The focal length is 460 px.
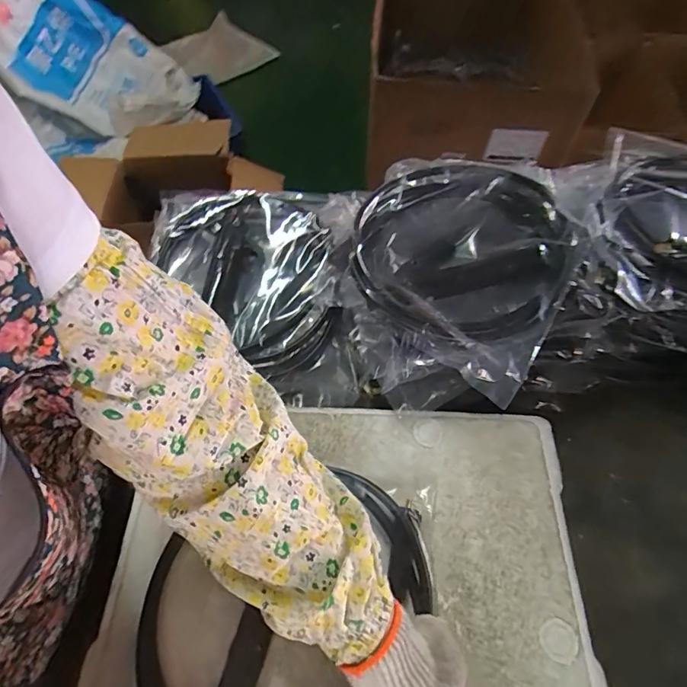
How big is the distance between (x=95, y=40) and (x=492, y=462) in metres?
2.060

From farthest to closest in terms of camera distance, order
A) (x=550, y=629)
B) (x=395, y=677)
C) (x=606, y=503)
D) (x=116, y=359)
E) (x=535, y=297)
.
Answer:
(x=606, y=503), (x=535, y=297), (x=550, y=629), (x=395, y=677), (x=116, y=359)

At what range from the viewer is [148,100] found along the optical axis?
1775 mm

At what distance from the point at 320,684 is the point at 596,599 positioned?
28.3 cm

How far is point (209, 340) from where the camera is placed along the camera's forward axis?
10.74 inches

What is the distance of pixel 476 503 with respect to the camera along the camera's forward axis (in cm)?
42.6

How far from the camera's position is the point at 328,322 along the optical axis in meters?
0.518

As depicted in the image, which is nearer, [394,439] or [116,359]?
[116,359]

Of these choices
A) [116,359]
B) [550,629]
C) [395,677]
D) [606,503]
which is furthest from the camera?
[606,503]

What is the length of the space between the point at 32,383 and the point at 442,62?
1.799 metres

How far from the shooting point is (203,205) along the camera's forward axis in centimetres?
57.4

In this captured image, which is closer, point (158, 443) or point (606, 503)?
point (158, 443)

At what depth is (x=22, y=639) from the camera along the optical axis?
0.313m

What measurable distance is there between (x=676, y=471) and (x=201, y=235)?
0.601 m

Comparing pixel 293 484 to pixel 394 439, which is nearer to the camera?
pixel 293 484

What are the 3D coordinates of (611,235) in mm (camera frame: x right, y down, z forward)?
(267, -108, 461)

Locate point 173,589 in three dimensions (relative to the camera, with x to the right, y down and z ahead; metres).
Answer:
(-0.139, 0.202, 0.379)

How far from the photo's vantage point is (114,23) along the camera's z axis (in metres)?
1.699

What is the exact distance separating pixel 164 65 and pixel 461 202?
1743mm

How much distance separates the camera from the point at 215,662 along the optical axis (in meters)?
0.359

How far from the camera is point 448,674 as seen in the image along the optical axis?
0.292 metres

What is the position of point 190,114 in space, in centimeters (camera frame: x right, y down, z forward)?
(-60.3, -90.4, 182.6)

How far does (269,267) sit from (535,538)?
0.390 meters
